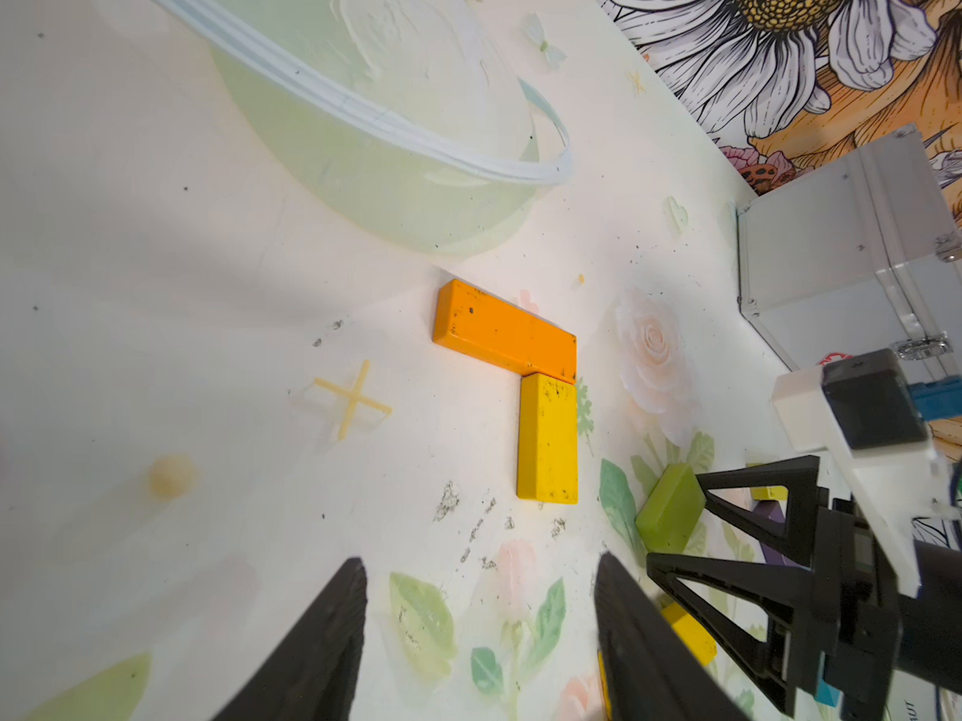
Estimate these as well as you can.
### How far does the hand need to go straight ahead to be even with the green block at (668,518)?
4.8 inches.

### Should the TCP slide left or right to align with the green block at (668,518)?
Right.

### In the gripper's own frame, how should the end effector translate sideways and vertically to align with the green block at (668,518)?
4.6 inches to the right, 4.6 inches down.

